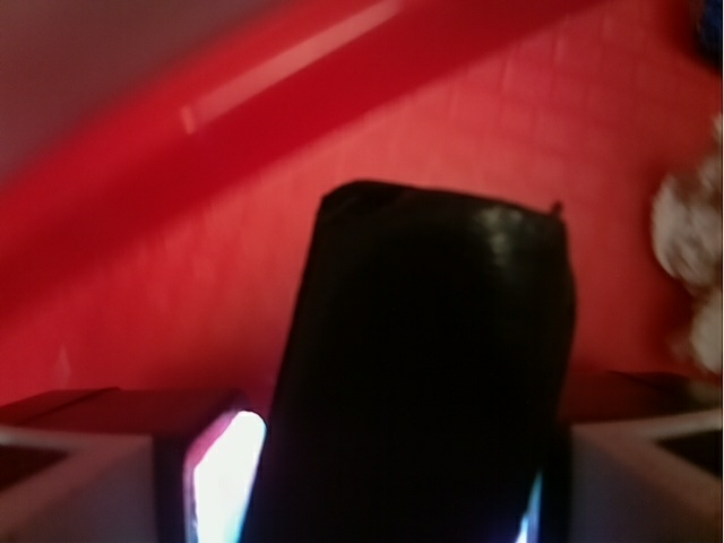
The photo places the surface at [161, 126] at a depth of 6.4cm.
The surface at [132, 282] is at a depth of 8.4cm.
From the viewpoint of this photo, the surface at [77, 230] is 7.4cm away.
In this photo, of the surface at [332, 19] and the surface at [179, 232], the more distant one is the surface at [179, 232].
